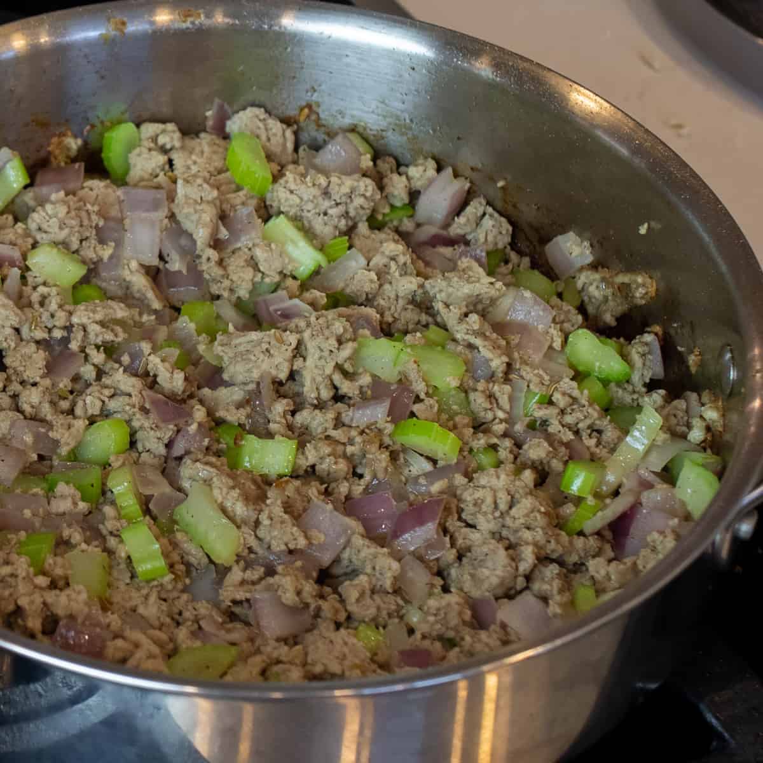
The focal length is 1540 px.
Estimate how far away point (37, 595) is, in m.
0.42
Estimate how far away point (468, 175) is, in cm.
55.2
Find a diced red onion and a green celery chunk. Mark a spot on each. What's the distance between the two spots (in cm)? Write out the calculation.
Diced red onion: at (329, 531), depth ~ 45.2 cm
Green celery chunk: at (630, 449), depth ~ 48.0 cm
Gap across the image ~ 9.6 cm
Depth gap = 48.0 - 45.2 = 2.8 cm
Straight-line distance = sqrt(gap across the image**2 + depth gap**2) = sqrt(9.6**2 + 2.8**2) = 10.0 cm
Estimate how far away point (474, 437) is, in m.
0.48
